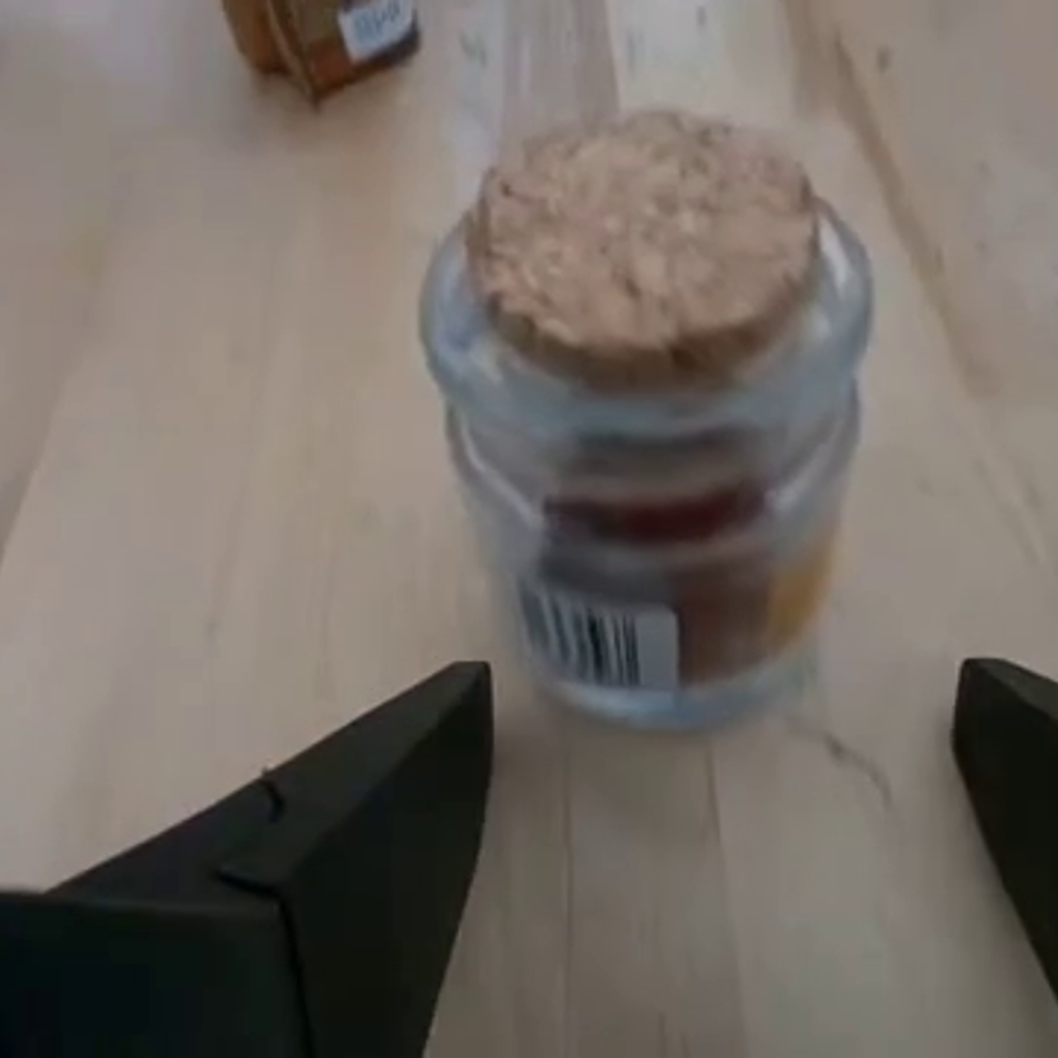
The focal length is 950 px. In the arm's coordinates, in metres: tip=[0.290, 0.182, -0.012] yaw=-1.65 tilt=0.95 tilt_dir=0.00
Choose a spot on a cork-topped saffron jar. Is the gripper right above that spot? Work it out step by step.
Cork-topped saffron jar: at (648, 412)
Going straight down, the gripper lands at: (723, 694)
Gap right in the picture ≈ -0.004 m
Gap up in the picture ≈ 0.001 m
Picture right, in the arm's axes = (cos(yaw), sin(yaw)) = (cos(-1.65), sin(-1.65)) = (-0.079, -0.997)
Picture up, in the arm's axes = (-sin(yaw), cos(yaw)) = (0.997, -0.079)
Move = gap right · picture right + gap up · picture up = -0.004 · (-0.079, -0.997) + 0.001 · (0.997, -0.079) = (0.001, 0.004) m
Target = tip + move = (0.290, 0.182) + (0.001, 0.004) = (0.291, 0.186) m
Distance to move = √(0.001² + 0.004²) = 0.004 m
Lined up (within 0.02 m)? 0.004 < 0.02, so yes
